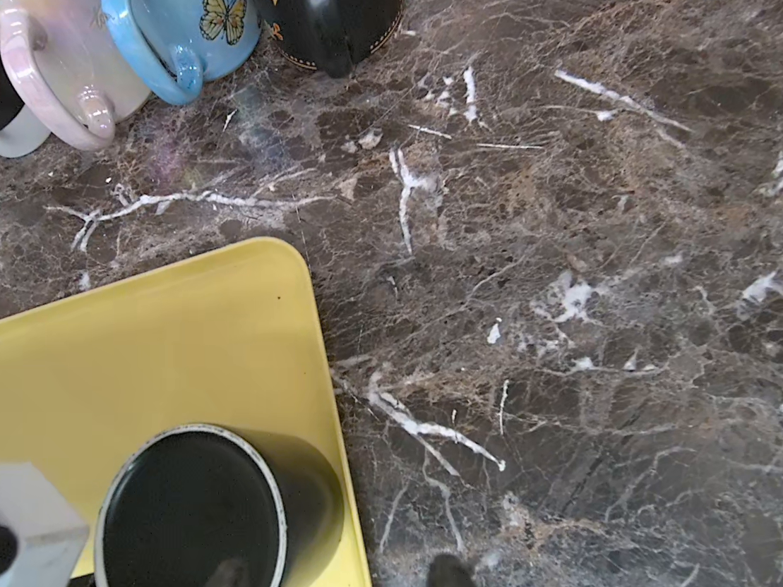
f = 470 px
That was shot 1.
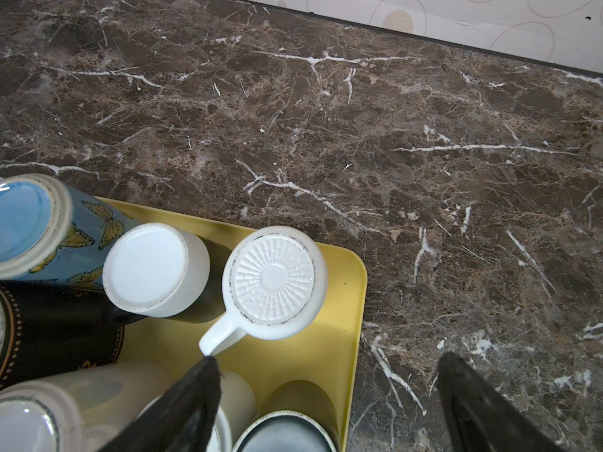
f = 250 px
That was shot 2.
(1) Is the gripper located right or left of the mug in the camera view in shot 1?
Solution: Right
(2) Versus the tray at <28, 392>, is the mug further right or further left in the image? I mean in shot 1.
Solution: Right
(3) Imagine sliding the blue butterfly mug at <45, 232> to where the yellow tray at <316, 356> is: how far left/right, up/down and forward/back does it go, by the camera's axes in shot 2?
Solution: Right by 0.207 meters, down by 0.130 meters, forward by 0.080 meters
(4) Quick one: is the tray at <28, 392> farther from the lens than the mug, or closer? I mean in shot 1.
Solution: Farther
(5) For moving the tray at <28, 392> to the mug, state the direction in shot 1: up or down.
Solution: Down
